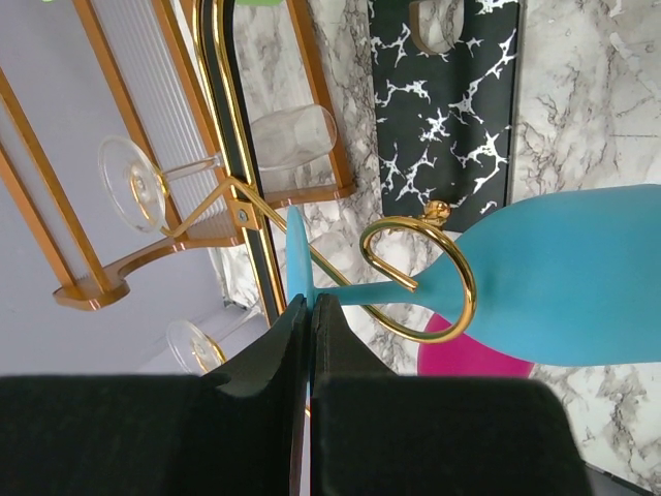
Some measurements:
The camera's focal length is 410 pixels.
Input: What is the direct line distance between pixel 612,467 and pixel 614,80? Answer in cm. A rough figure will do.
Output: Just about 44 cm.
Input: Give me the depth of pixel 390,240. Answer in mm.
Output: Somewhere near 520 mm.
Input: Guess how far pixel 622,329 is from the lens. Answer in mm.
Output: Close to 152 mm.
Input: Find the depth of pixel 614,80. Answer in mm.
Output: I'd estimate 322 mm.
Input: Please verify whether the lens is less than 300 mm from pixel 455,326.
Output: Yes.
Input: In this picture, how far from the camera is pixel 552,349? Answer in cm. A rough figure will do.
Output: Around 16 cm.
